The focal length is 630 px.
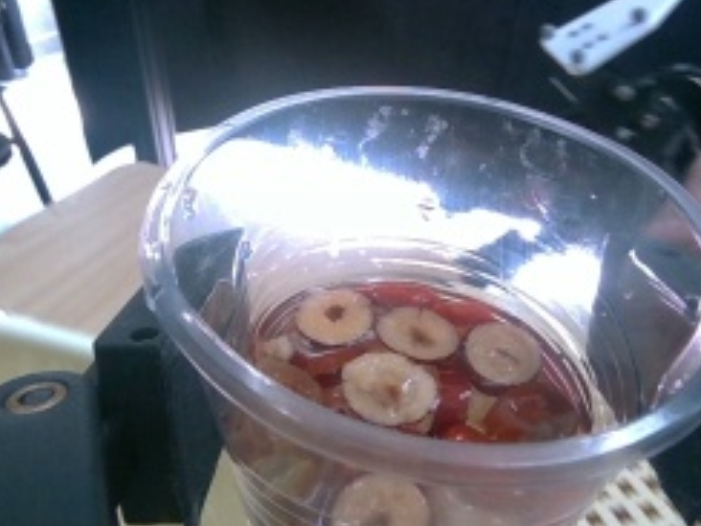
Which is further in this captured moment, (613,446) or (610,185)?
(610,185)

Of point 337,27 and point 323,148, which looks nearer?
point 323,148

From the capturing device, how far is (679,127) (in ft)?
0.952

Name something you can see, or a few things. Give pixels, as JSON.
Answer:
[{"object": "cup", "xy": [443, 343]}]

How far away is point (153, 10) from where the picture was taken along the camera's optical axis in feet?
4.467

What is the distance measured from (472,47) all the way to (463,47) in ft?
0.059

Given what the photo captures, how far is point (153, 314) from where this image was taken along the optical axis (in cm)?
7.9

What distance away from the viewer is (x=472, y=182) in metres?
0.137

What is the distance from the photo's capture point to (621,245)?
0.104 m

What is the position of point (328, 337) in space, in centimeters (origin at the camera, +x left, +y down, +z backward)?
(0.4, 1.4, -11.8)

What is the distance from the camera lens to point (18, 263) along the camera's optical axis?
49.8 cm

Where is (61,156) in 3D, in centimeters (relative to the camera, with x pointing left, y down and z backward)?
(84.0, -31.0, -182.7)

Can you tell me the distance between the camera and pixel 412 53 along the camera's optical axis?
1291 mm

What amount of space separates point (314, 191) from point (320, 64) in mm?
1352

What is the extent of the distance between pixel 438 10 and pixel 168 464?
1.271 m

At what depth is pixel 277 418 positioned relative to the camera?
0.061 m

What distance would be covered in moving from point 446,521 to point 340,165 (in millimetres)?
80
